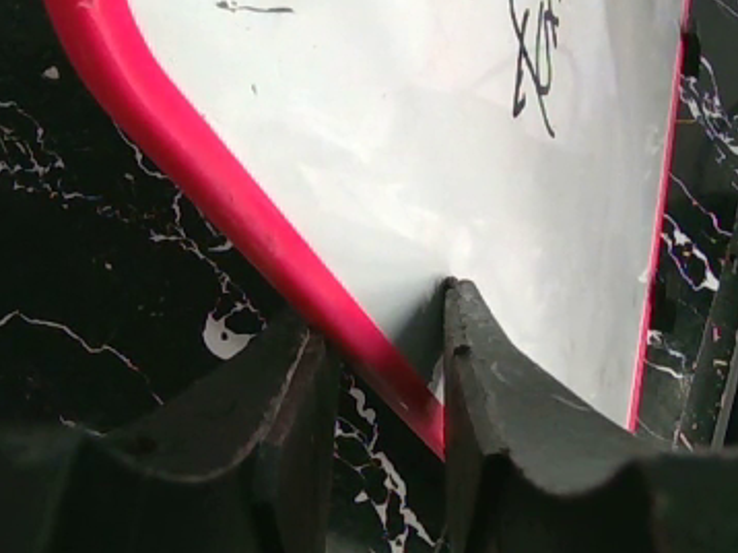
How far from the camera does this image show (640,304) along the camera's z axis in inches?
12.78

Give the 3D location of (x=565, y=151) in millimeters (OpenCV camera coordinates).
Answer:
(53, -34, 213)

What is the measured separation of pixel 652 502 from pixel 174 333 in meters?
0.228

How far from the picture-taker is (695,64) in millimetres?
450

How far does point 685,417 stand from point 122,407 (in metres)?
0.256

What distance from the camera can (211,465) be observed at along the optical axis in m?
0.071

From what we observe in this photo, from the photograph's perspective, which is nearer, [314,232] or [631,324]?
[314,232]

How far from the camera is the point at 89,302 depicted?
239 millimetres

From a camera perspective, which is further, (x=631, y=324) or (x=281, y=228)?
(x=631, y=324)

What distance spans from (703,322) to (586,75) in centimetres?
21.3

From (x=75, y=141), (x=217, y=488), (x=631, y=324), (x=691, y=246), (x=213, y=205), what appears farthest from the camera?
(x=691, y=246)

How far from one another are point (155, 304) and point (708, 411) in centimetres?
26.9

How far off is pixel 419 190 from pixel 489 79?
1.53 inches

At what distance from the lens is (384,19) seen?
0.119 meters

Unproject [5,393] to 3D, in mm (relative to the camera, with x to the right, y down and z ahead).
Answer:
(-97, 31, 221)

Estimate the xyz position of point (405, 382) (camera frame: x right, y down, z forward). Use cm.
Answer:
(0.6, 1.7, 12.9)

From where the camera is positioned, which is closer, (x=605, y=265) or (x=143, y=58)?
(x=143, y=58)

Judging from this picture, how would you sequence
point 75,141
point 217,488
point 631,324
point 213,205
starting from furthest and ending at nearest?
point 631,324 → point 75,141 → point 213,205 → point 217,488

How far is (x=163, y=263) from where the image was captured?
254 mm

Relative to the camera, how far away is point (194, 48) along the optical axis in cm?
8.2

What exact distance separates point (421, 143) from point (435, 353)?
0.037m

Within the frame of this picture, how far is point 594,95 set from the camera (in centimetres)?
23.8

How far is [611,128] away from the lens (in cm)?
26.1
